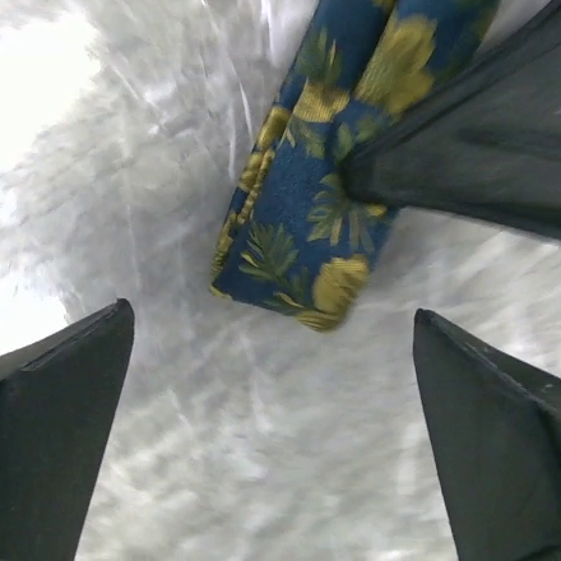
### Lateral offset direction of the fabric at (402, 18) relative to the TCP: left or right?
Right.

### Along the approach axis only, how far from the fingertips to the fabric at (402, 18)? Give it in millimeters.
71 mm.

